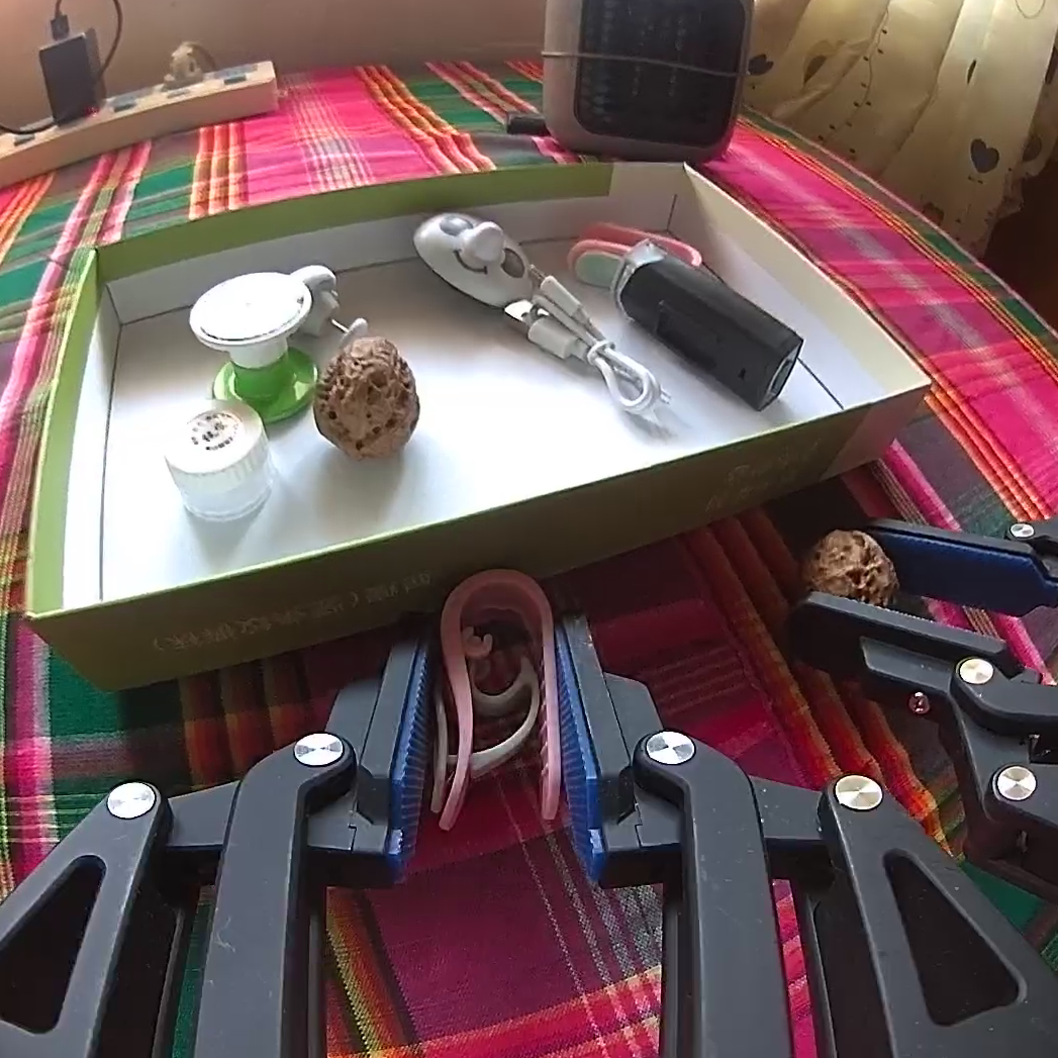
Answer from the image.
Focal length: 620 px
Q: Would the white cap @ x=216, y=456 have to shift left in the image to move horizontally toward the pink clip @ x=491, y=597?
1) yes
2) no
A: 2
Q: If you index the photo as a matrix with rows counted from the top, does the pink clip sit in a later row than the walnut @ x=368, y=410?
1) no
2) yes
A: 2
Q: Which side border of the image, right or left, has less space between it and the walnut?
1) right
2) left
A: 2
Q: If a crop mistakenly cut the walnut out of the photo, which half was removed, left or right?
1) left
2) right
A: 1
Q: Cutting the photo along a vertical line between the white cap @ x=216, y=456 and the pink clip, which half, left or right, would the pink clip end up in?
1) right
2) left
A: 1
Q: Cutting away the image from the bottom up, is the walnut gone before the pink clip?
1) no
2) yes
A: 1
